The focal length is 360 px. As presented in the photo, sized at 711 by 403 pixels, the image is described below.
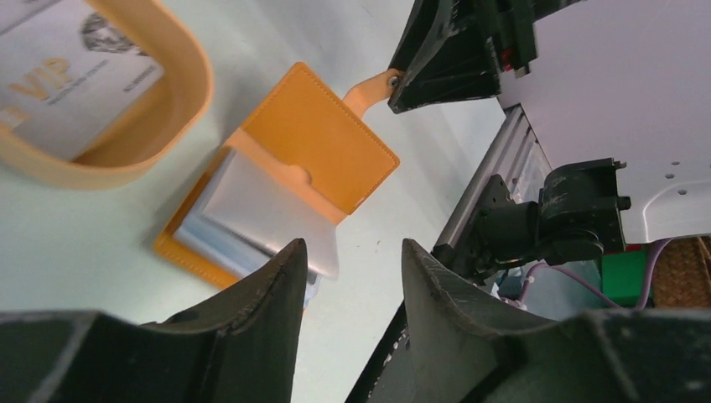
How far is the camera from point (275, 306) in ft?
0.302

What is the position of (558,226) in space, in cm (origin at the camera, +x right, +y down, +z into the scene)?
(19.4, 2.3, 34.6)

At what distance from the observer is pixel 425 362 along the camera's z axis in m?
0.097

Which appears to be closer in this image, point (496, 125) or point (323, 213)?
point (323, 213)

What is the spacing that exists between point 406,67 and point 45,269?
24.9 cm

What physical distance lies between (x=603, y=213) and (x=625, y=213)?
0.019 metres

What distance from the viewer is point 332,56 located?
0.334 meters

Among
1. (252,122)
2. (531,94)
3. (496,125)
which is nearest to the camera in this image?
(252,122)

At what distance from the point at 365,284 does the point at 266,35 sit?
0.216 metres

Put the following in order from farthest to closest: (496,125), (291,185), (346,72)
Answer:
(496,125) → (346,72) → (291,185)

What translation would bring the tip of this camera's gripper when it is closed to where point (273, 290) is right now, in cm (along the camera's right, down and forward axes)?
(-1.9, 0.4, -5.9)

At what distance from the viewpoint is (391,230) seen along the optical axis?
33.5 cm

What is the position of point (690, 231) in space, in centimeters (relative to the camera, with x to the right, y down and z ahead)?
(27.8, 2.4, 29.8)

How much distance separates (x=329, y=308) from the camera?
0.269 meters

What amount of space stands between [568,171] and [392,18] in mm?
259

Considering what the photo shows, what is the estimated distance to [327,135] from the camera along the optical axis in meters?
0.251

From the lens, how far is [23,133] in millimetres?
162

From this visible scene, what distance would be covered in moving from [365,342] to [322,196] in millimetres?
121

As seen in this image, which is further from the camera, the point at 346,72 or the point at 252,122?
the point at 346,72

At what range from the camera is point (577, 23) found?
527 mm

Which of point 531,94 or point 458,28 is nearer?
point 458,28

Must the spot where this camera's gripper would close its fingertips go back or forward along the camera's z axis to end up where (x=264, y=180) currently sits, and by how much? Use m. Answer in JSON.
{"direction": "forward", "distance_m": 0.094}

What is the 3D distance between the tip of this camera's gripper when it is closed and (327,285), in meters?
0.133

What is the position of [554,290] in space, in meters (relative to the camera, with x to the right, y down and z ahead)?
(0.299, 0.133, 0.543)

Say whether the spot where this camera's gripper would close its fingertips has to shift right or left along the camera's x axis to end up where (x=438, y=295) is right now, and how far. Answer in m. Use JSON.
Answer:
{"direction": "right", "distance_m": 0.021}

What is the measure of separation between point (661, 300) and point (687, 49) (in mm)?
394

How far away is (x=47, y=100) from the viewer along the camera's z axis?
6.73 inches
